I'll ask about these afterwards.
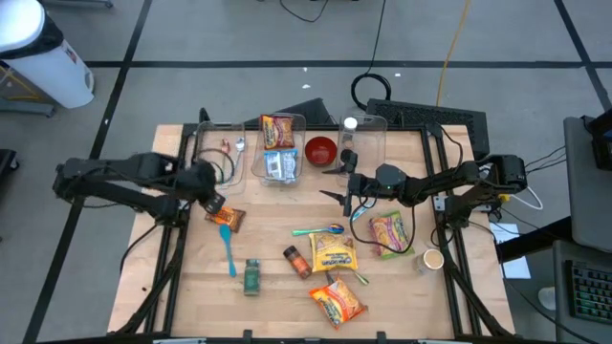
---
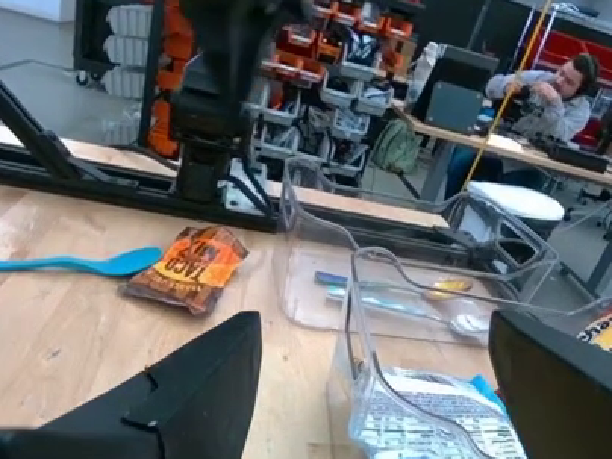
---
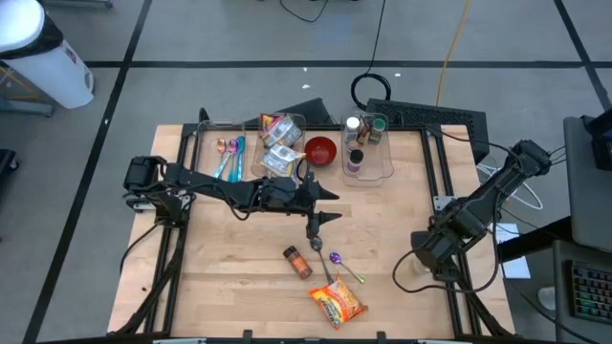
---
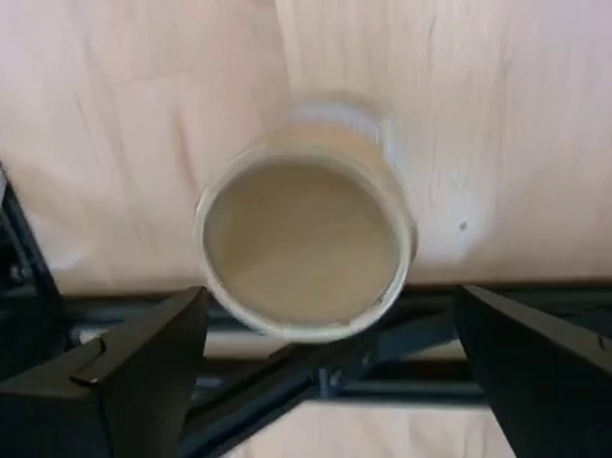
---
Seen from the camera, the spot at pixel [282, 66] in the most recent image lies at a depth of 0.2 m.
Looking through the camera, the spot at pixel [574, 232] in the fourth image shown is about 0.2 m away.
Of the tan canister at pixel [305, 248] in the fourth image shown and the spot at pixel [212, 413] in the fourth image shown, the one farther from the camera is the spot at pixel [212, 413] in the fourth image shown.
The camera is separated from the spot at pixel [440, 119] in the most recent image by 0.2 m.
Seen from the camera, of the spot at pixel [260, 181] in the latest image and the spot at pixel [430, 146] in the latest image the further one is the spot at pixel [430, 146] in the latest image.
